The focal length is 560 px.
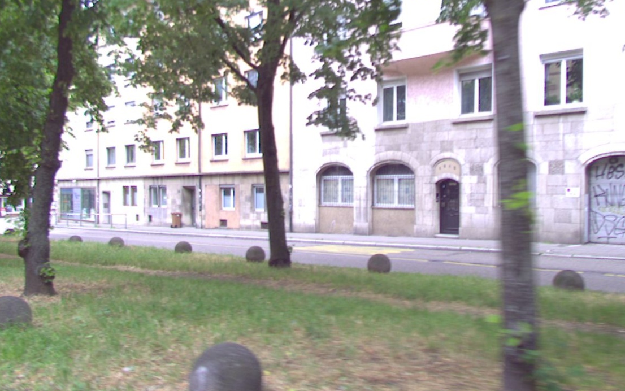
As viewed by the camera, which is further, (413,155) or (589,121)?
(413,155)

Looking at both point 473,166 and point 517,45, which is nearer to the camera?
point 517,45

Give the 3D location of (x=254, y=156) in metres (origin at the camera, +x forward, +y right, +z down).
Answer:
(29.42, -2.97, -1.97)

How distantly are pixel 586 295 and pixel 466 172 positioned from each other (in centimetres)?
1308

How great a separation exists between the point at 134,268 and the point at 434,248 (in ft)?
30.9

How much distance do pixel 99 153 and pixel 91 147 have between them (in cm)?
170

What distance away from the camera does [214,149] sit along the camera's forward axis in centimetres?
3239

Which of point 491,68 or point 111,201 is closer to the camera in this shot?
point 491,68

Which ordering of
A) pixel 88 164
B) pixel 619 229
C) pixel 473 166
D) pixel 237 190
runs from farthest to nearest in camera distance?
pixel 88 164 → pixel 237 190 → pixel 473 166 → pixel 619 229

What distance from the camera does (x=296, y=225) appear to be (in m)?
26.7

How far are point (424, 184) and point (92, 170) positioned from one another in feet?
101

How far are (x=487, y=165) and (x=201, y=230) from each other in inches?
731

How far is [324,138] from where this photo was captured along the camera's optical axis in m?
25.3

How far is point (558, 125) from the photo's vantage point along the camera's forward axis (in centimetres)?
1756

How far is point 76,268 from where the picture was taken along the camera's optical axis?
12.3m

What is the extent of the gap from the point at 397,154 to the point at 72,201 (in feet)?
128

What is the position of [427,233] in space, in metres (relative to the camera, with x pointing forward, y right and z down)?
(21.29, 4.43, 1.39)

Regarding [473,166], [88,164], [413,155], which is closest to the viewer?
[473,166]

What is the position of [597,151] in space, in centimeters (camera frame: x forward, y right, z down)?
(1669, 877, -132)

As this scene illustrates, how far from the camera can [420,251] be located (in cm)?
1786

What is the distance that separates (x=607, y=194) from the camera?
662 inches

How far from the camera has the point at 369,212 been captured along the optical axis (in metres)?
23.6

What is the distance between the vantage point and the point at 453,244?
18707mm
